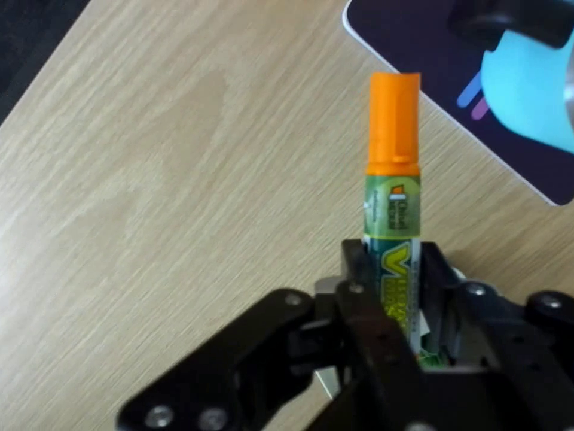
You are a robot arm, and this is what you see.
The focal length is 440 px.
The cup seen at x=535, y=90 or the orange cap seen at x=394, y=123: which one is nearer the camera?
the orange cap
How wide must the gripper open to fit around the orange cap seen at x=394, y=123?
1.7 cm
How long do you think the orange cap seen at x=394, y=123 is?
3.5 cm
